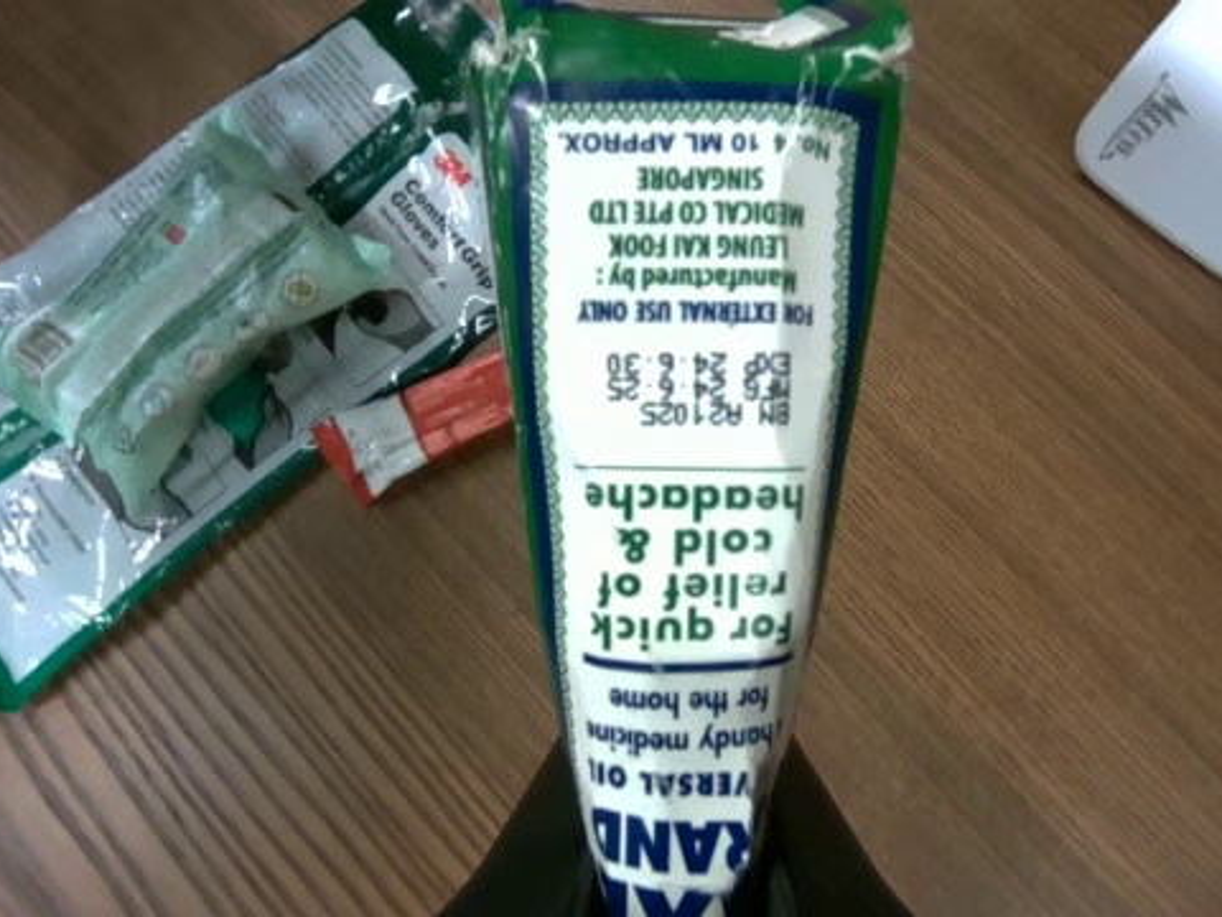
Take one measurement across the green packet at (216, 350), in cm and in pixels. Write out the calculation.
Actual size ≈ 12.9 cm
Endpoints: (97, 200), (309, 467)
Size in pixels = √((309 − 97)² + (467 − 200)²) = 341 px
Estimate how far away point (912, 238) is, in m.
0.306
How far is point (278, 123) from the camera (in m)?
0.307
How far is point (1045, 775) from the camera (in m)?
0.271
